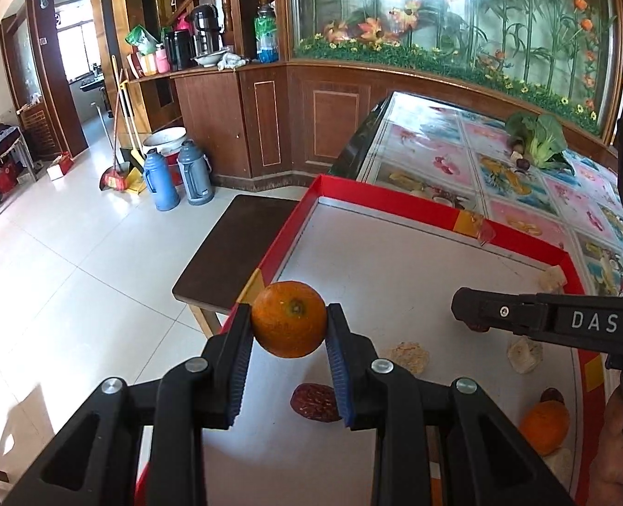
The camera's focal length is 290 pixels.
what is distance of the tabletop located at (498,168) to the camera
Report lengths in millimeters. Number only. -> 343
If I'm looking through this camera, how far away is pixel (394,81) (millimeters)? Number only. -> 1041
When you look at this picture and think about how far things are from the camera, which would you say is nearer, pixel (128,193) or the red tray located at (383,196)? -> red tray located at (383,196)
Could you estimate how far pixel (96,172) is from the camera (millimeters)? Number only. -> 1864
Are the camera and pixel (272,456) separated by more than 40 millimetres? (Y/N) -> Y
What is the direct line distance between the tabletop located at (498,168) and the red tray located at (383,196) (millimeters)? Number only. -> 266
